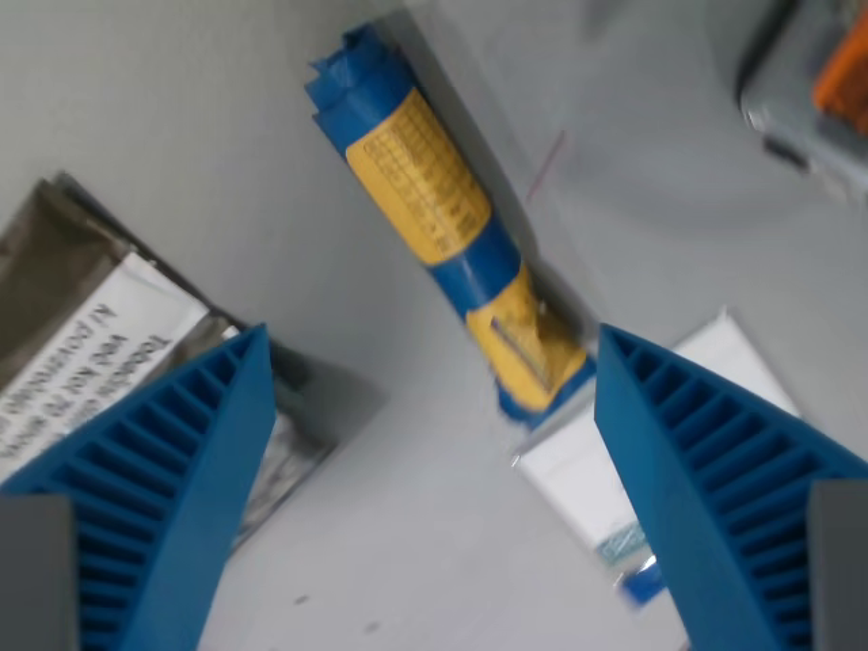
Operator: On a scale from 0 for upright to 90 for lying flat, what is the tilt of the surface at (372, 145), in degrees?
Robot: 63
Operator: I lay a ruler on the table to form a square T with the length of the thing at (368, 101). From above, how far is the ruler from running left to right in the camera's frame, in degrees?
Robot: 32
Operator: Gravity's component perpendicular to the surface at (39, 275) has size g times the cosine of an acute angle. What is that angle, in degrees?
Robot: 5
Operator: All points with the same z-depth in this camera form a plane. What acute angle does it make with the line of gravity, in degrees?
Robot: 67
